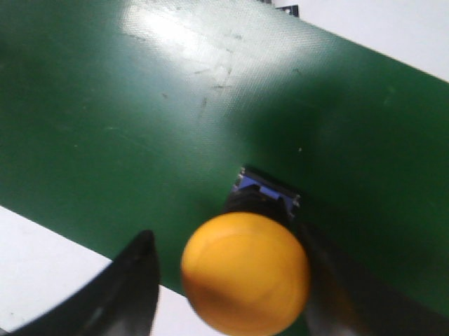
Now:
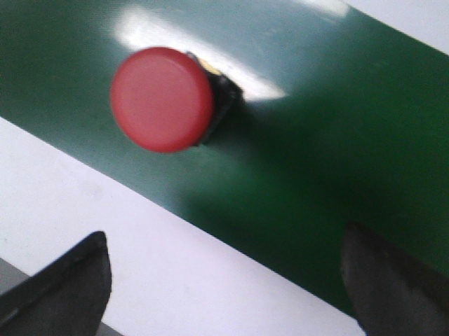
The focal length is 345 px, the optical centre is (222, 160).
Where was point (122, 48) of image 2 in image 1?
[149, 130]
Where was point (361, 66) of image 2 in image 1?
[436, 138]
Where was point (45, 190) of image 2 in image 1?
[64, 266]
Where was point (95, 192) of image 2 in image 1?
hidden
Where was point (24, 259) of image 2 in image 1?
out of view
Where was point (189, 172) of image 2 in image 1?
hidden
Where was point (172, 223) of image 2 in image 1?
hidden
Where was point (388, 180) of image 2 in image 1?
out of view
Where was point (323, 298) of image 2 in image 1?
out of view
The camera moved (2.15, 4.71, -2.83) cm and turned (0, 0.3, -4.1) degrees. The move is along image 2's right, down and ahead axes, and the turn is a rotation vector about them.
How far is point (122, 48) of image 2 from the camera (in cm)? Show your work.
In image 1: (149, 130)
Lens distortion: small
Without the rotation = (149, 130) rotated by (0, -0.3, 4.1) degrees = (149, 125)
Shift in y = 125 − 48 = 77 px
Pixels from centre = 125 − 160 = -35 px
Depth = (focal length × move down − pixels from centre × move ahead) / shift = (345 × 4.71 − (-35) × (-2.83)) / 77 = (1624.95 − 99.05) / 77 = 1525.9 / 77 = 19.8 cm
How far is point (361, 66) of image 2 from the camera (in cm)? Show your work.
In image 1: (436, 138)
Lens distortion: small
Without the rotation = (436, 138) rotated by (0, -0.3, 4.1) degrees = (435, 153)
Shift in y = 153 − 66 = 87 px
Pixels from centre = 153 − 160 = -7 px
Depth = (focal length × move down − pixels from centre × move ahead) / shift = (345 × 4.71 − (-7) × (-2.83)) / 87 = (1624.95 − 19.81) / 87 = 1605.14 / 87 = 18.4 cm
